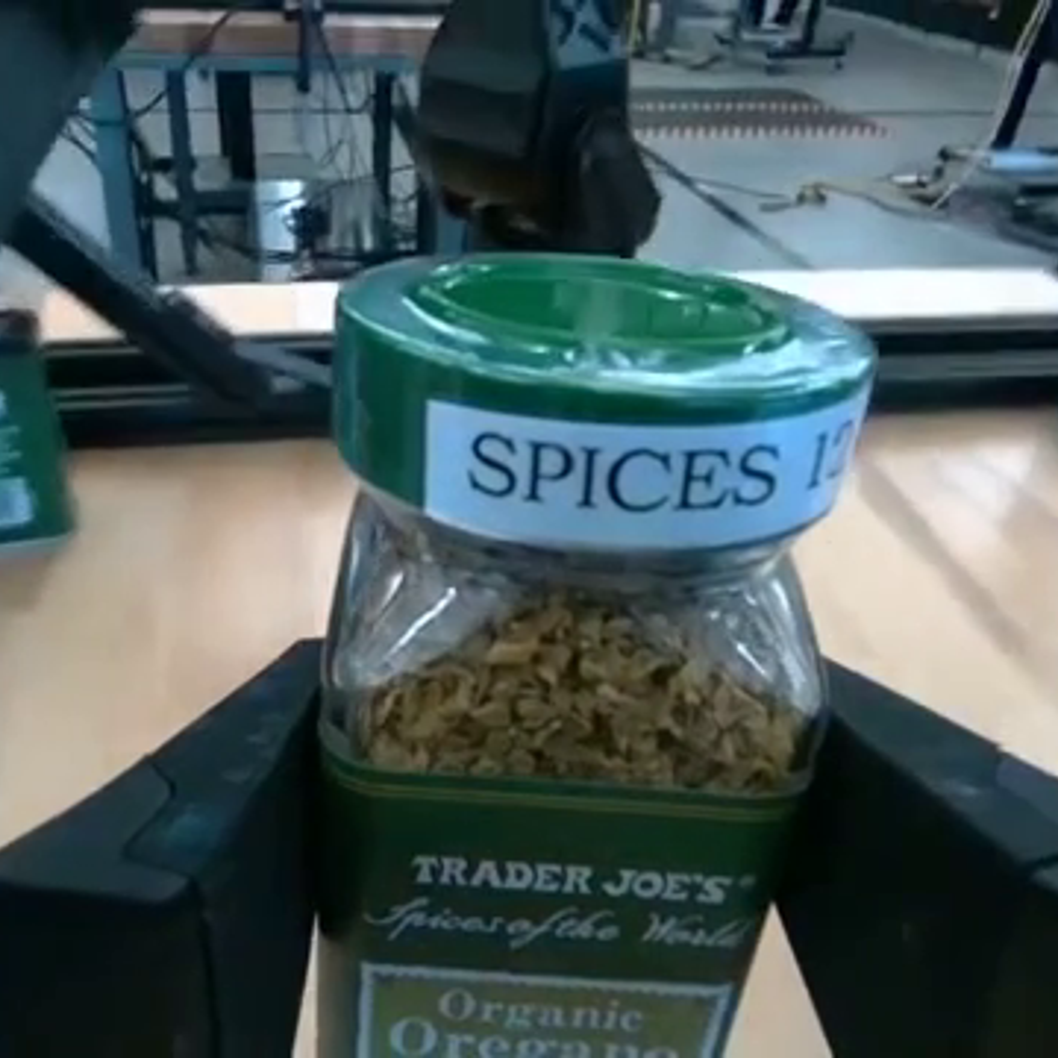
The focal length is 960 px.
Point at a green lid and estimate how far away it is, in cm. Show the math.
Pixel: (527, 362)
Endpoints: (336, 401), (865, 401)
Size in the image = 865 − 336 = 529 px
Real size ≈ 4.0 cm
Depth = focal length × real size ÷ size in the image = 960 × 4.0 ÷ 529 = 7.3 cm
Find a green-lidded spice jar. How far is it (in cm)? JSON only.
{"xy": [598, 409], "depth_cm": 6.5}
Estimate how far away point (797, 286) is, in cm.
58.4
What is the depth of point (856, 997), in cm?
7.7
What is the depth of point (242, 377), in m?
0.412
